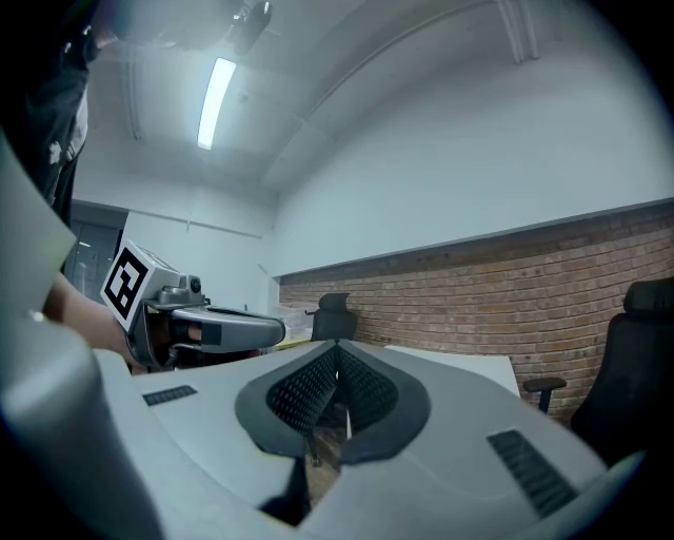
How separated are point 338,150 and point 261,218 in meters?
1.850

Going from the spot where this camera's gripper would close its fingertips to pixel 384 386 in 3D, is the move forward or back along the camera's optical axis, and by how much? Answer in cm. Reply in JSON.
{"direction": "back", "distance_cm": 4.1}

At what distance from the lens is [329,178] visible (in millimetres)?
1752

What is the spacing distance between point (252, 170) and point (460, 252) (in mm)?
3119

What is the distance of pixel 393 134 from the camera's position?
3.767 feet

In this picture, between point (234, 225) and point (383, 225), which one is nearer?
point (383, 225)

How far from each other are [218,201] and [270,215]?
0.961 metres

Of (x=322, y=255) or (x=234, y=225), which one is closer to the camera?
(x=322, y=255)

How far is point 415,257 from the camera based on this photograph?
1.078 metres

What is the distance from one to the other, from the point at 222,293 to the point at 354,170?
254.6 centimetres

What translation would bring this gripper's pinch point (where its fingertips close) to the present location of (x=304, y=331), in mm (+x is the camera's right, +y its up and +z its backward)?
(-316, -604, -1372)

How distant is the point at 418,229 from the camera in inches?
37.25

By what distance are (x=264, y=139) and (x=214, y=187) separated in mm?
1225

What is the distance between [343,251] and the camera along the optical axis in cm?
142.8

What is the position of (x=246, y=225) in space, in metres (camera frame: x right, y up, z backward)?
(-1.603, 0.694, -2.558)

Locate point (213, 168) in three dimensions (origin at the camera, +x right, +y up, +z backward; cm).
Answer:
(-214.9, 166.2, -209.2)

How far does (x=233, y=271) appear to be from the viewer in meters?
2.354

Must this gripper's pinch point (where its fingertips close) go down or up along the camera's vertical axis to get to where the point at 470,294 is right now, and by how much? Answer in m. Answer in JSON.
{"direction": "down", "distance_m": 0.127}

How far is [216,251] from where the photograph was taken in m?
2.197

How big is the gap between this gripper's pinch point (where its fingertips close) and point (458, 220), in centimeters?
100.6

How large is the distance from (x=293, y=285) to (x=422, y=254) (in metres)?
1.859

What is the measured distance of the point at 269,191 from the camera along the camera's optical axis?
2.865 metres

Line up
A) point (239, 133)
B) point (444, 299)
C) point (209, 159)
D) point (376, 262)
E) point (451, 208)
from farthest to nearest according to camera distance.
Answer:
point (209, 159) → point (239, 133) → point (376, 262) → point (444, 299) → point (451, 208)

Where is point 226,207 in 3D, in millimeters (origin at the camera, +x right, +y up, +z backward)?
(-1893, 978, -2325)

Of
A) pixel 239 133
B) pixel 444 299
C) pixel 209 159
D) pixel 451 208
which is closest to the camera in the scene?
pixel 451 208

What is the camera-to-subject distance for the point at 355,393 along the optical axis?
8.2 cm

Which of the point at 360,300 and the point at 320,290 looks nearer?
the point at 360,300
